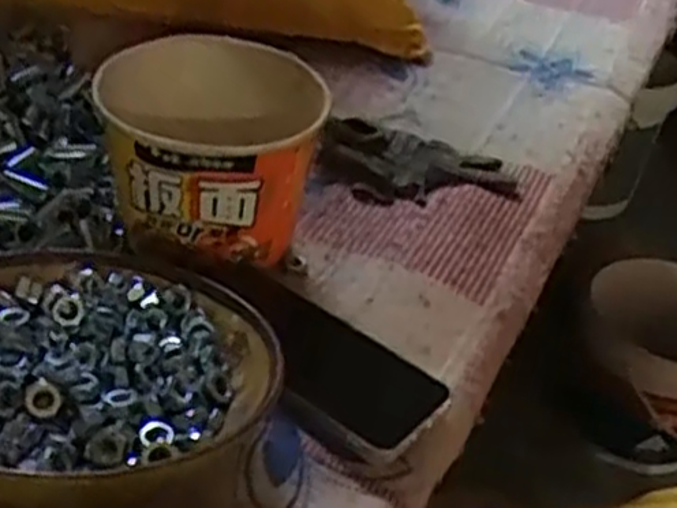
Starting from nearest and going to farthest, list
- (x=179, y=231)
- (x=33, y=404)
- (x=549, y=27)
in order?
(x=33, y=404), (x=179, y=231), (x=549, y=27)

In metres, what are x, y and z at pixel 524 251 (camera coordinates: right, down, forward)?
(0.138, -0.002, 0.707)

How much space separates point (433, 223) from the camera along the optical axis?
2.257 feet

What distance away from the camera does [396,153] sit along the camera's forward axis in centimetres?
76.2

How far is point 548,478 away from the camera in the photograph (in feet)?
3.88

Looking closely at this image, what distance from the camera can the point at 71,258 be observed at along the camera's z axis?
51.8 centimetres

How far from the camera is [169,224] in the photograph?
57.1 cm

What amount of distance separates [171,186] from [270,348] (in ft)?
0.45

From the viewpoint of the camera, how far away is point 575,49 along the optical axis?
39.39 inches

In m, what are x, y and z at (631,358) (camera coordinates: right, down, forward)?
(0.334, 0.119, 1.091)

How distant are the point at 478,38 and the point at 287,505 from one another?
633mm

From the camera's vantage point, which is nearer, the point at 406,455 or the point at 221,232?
the point at 406,455

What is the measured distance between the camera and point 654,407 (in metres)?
1.12

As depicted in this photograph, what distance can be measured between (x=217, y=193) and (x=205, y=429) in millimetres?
163

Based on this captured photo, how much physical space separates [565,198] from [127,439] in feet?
1.52

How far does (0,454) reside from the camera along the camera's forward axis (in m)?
0.41

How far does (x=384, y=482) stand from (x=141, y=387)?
13.3 cm

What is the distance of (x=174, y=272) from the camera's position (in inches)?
20.35

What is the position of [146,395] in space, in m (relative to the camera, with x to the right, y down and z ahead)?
(-0.091, 0.067, 0.447)

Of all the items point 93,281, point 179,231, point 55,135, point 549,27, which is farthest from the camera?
point 549,27

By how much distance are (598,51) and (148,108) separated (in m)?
0.56

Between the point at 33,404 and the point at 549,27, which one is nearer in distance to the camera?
the point at 33,404

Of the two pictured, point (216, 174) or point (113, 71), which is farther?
point (113, 71)
